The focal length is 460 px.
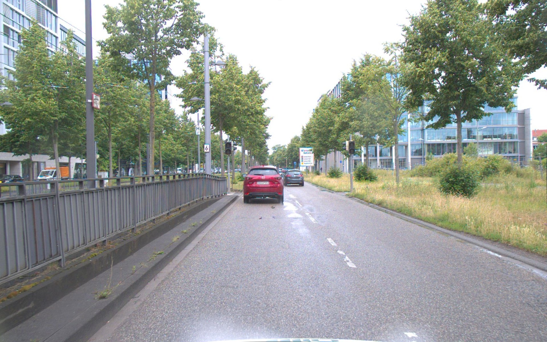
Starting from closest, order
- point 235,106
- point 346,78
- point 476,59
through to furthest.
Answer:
point 476,59, point 235,106, point 346,78

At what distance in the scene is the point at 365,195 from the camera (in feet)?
72.7

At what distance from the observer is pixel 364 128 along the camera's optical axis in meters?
38.6

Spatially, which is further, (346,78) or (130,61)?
(346,78)

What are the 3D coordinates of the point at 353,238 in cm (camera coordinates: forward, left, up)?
(1047, -172, -151)

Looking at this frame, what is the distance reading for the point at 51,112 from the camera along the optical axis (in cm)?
2832

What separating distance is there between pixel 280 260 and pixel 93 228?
10.1 feet

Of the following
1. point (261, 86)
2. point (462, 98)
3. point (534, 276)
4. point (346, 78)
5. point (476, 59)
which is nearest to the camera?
point (534, 276)

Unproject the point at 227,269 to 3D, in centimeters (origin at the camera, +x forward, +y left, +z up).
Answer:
(698, 77, -147)

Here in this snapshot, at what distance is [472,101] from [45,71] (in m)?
25.3

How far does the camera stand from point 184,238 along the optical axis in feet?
30.2

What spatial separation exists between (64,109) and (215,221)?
2430 cm

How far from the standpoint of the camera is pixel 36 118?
92.9 ft

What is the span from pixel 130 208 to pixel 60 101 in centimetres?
2715

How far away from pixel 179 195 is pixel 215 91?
18.0 meters

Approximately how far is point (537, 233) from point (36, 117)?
28.5 meters

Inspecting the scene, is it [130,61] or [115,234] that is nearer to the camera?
[115,234]

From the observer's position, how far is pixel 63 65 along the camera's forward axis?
97.9ft

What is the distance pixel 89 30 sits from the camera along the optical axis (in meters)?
6.43

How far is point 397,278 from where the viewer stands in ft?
21.5

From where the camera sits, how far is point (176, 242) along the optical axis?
346 inches

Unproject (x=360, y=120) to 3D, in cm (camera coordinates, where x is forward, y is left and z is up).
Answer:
(4016, -724, 392)

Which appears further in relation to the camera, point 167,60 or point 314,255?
point 167,60
